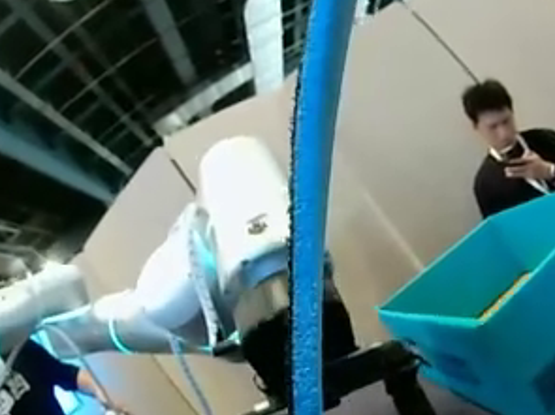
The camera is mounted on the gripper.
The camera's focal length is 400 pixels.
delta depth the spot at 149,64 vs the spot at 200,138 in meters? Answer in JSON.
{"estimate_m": 3.6}

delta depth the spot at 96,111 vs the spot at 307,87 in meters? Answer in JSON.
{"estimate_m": 5.4}

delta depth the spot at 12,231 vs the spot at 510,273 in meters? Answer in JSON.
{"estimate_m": 5.0}

